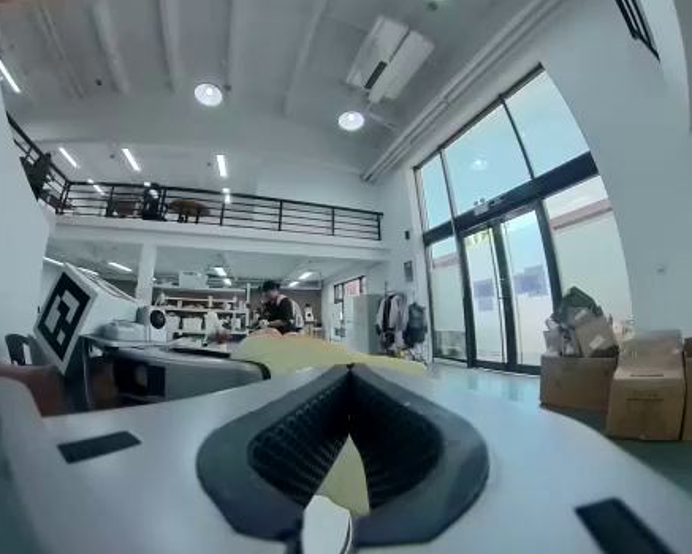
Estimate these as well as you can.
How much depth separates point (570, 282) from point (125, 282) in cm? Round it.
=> Approximately 363 centimeters.
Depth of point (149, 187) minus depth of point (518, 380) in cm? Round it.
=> Approximately 139 centimeters.
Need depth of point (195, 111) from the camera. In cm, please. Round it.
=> Approximately 454 centimeters.
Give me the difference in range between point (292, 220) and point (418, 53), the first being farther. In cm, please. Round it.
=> Approximately 233 centimeters.
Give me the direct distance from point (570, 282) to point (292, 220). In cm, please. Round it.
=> Approximately 518 centimeters.
